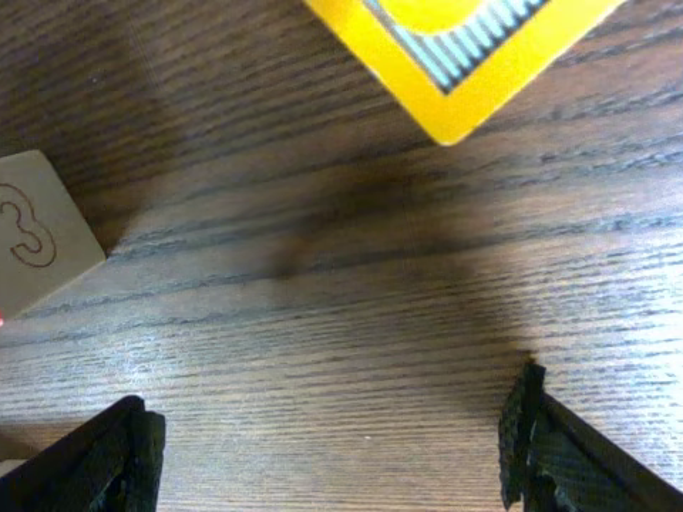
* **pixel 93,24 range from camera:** 87 millimeters
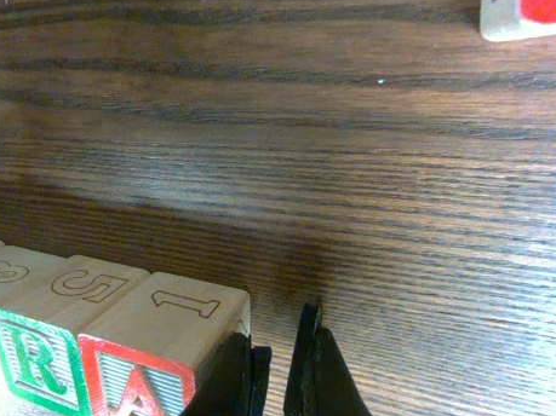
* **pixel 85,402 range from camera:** 92 millimeters
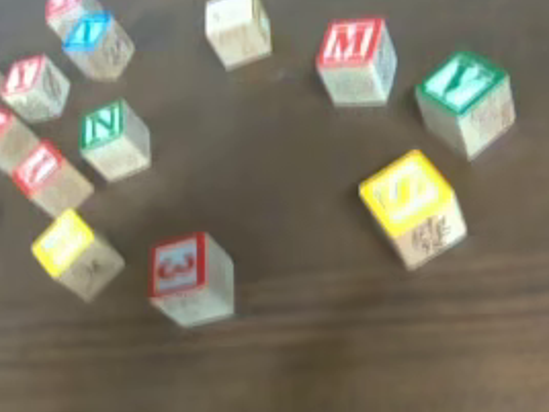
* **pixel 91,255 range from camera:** 343 millimeters
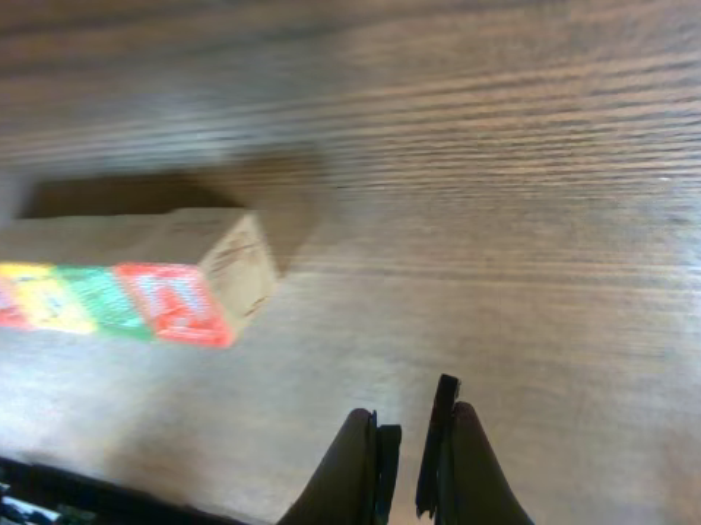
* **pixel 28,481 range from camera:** 460 millimeters
